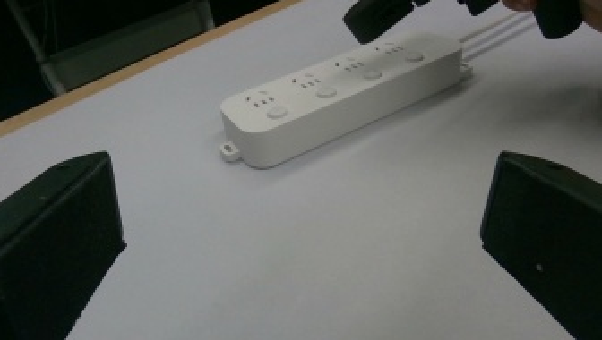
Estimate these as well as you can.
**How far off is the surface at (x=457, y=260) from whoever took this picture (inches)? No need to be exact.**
8 in.

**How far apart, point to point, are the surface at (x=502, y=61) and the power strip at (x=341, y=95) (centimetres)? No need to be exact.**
18 cm.

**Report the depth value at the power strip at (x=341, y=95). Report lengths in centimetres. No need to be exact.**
29 cm.

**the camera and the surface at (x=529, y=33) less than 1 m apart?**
Yes.

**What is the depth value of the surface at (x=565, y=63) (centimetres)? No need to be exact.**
35 cm.

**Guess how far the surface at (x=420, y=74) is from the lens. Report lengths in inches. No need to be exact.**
12 in.

